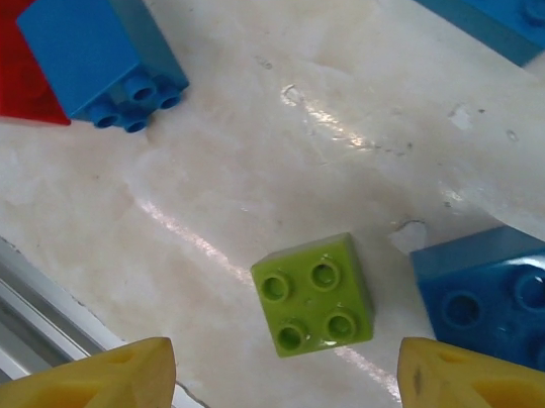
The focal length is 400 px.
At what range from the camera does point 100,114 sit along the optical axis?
131mm

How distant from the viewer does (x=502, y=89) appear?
0.394 ft

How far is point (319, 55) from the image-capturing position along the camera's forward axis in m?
0.135

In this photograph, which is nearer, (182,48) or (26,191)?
(182,48)

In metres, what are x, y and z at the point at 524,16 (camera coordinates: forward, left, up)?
(0.100, -0.065, 0.048)

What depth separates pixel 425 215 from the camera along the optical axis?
5.10 inches

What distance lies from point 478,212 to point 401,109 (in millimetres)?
41

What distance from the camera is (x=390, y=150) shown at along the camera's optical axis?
131 millimetres

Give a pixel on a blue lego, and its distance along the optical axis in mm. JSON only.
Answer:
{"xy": [507, 298], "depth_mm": 95}

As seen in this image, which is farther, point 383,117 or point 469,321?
point 383,117

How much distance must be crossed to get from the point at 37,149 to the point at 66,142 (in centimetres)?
1.5

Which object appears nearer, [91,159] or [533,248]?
[533,248]

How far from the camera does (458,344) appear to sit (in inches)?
3.94

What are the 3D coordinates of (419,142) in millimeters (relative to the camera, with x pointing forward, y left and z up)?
(128, -48, 20)

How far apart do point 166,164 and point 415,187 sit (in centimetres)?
9.2

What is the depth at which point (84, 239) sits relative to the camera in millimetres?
169

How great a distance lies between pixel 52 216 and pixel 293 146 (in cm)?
11.0

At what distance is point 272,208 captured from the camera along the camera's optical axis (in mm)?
144
